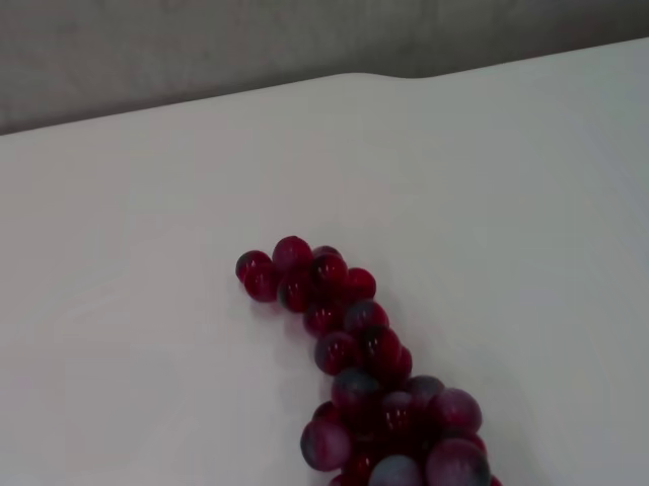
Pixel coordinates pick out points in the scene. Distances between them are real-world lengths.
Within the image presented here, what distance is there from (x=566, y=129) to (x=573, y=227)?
0.077 meters

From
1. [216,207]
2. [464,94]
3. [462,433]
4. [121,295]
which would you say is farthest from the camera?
[464,94]

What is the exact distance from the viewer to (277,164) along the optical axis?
36.7cm

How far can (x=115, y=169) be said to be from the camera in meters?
0.381

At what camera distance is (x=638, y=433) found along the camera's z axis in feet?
0.774

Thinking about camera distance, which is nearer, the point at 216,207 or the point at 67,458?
the point at 67,458

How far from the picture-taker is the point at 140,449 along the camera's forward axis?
0.258 metres

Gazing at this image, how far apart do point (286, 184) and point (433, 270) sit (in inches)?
4.07

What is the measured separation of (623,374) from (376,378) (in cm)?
10.2

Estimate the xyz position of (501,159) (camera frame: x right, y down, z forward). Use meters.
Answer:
(0.102, -0.048, 0.346)

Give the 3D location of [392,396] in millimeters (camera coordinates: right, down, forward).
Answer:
(27, 55, 225)

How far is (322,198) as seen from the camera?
343mm

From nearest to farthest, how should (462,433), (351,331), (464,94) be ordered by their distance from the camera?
(462,433) < (351,331) < (464,94)

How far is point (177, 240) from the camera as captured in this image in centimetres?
33.6

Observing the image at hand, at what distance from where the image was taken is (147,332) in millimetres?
297

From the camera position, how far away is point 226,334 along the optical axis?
0.953 ft

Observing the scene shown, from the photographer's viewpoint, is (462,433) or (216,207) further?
(216,207)

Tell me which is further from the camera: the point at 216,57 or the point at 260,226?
the point at 216,57

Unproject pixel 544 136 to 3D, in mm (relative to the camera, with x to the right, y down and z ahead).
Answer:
(129, -63, 355)

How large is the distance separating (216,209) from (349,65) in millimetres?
154

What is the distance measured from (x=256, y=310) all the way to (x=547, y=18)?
289 millimetres

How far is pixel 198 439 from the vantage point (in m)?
0.257

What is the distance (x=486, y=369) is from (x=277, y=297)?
0.307ft
